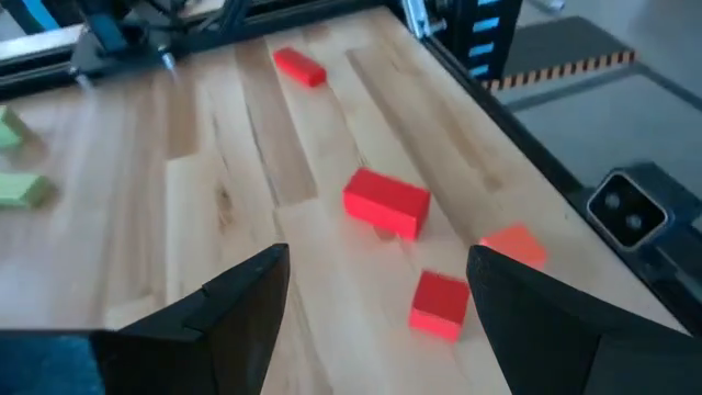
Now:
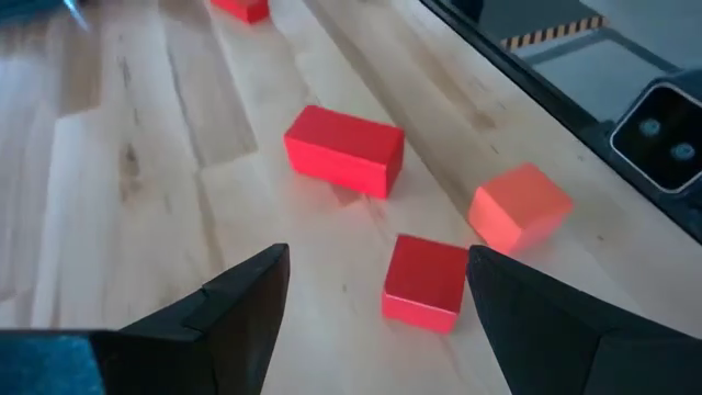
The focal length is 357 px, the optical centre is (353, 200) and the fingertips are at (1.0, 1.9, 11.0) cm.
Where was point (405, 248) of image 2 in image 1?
[428, 278]
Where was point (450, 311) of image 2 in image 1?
[456, 322]
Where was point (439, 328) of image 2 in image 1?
[448, 336]
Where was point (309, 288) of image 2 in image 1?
[357, 304]
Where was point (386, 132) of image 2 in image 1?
[418, 193]
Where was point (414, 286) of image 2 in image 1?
[432, 306]
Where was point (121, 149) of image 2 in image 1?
[216, 188]
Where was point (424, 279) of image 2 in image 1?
[440, 301]
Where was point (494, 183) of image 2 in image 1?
[493, 236]
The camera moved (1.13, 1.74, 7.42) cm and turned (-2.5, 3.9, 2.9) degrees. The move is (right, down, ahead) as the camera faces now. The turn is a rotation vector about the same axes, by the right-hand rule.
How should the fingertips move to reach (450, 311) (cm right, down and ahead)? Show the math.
In image 1: (456, 322)
Lens distortion: small, but there's too little parallax to triangulate reliably
Estimated depth ≈ 13.5 cm
Right of the camera = (x - centre x) * depth / focal length = (450 - 353) * 13.5 / 357 = 3.7 cm
Down from the camera = (y - centre y) * depth / focal length = (311 - 200) * 13.5 / 357 = 4.2 cm
From the fingertips = (right, down, depth) - fingertips = (3.7, 4.2, 13.5) - (1.0, 1.9, 11.0) = (2.7, 2.3, 2.5) cm
Between the fingers? no
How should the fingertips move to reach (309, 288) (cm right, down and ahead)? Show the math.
In image 1: (357, 304)
Lens distortion: small
With the camera's turn undone = (357, 304) rotated by (2.5, -3.9, -2.9) degrees = (338, 288)
Shift in x = 338 - 309 = 29 px
Pixels from centre = 338 - 353 = -15 px
Depth = (focal length * move right - pixels from centre * move ahead) / shift = (357 * 1.13 - (-15) * 7.42) / 29 = (403.41 - (-111.3)) / 29 = 514.71 / 29 = 17.7 cm
Right of the camera = (x - centre x) * depth / focal length = (309 - 353) * 17.7 / 357 = -2.2 cm
Down from the camera = (y - centre y) * depth / focal length = (288 - 200) * 17.7 / 357 = 4.4 cm
From the fingertips = (right, down, depth) - fingertips = (-2.2, 4.4, 17.7) - (1.0, 1.9, 11.0) = (-3.2, 2.5, 6.7) cm
Between the fingers? no
